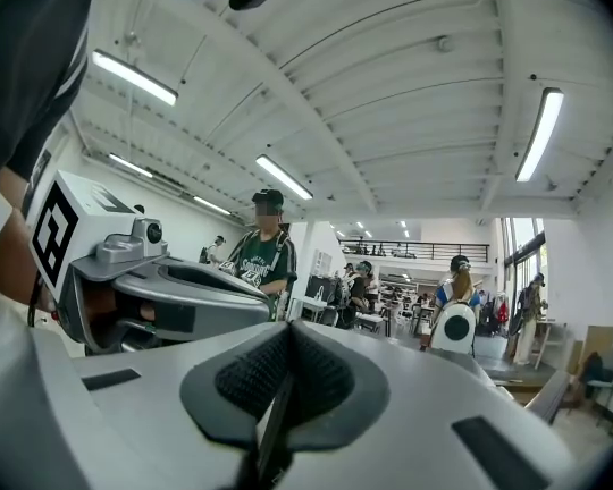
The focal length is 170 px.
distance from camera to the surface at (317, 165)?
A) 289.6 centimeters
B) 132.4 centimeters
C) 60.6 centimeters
A)
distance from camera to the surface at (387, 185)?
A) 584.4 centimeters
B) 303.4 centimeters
B)
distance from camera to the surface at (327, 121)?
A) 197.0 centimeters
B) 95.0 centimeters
A)
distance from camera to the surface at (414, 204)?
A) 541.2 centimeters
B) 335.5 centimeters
B)
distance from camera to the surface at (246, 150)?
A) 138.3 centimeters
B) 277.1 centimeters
B)
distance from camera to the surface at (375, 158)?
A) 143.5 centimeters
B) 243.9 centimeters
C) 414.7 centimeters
B)
